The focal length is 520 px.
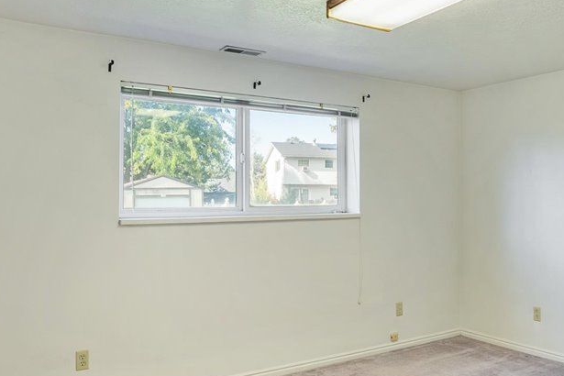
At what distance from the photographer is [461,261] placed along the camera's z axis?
465 centimetres

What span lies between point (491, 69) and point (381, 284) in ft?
6.34

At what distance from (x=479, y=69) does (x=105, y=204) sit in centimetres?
278

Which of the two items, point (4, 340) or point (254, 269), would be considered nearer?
point (4, 340)

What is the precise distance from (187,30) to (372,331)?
2.65m

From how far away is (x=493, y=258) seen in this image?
4.33 metres

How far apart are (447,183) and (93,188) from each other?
9.59ft

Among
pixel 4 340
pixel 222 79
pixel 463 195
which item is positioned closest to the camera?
pixel 4 340

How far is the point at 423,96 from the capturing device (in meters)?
4.49

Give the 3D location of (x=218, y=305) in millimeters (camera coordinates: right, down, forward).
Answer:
(-400, 791, 3580)

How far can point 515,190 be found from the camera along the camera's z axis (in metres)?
4.14

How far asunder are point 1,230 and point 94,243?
1.49 feet

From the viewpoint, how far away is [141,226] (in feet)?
11.1

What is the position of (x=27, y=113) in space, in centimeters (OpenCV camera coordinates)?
(-136, -41, 314)

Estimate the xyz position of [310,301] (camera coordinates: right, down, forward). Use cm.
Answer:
(23, 85, 391)

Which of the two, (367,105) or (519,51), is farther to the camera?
(367,105)

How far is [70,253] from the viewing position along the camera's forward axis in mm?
3210

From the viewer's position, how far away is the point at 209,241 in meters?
3.56

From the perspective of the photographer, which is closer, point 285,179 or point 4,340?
point 4,340

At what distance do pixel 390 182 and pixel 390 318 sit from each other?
3.75 feet

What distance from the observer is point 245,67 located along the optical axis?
3698 millimetres

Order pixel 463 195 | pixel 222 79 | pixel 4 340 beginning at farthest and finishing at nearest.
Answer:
1. pixel 463 195
2. pixel 222 79
3. pixel 4 340

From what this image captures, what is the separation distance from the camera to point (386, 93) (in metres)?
4.30
